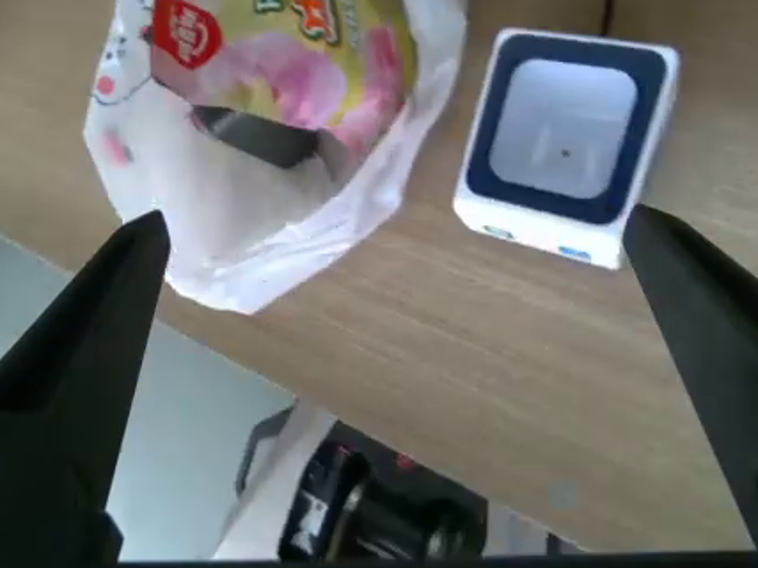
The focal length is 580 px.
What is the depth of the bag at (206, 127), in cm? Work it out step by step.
Real size ≈ 22.6 cm
Edge pixels: (86, 127), (430, 127)
Apparent size = 430 − 86 = 344 px
Distance = focal length × real size / apparent size = 580 × 22.6 / 344 = 38.1 cm
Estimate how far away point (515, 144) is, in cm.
30.6
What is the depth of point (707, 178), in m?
0.319
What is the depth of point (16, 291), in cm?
164.8
